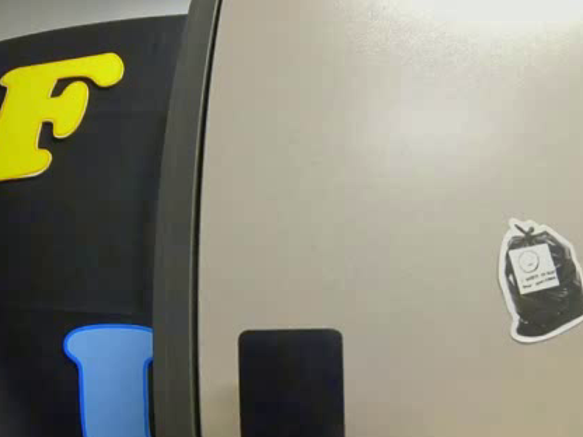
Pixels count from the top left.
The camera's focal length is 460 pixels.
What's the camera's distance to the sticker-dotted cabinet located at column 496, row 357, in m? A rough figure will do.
0.14 m.

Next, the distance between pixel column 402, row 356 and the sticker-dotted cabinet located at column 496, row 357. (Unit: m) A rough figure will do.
0.04 m.

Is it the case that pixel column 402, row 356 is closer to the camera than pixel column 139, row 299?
Yes.

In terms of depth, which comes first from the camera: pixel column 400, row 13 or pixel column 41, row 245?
Pixel column 400, row 13.

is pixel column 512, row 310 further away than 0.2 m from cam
No.

